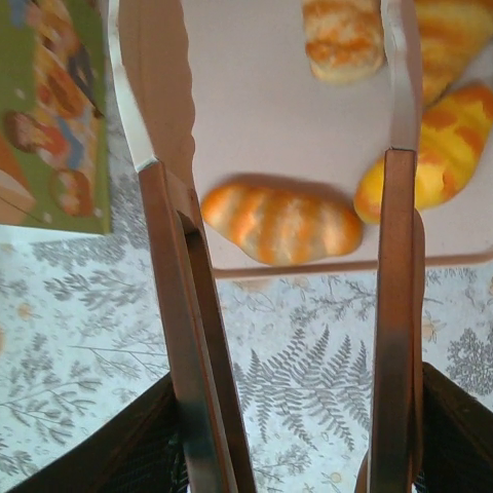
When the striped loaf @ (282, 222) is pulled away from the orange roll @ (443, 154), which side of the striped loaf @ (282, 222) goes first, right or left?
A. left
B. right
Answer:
A
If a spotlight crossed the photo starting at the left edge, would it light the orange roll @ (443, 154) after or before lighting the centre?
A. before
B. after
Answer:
B
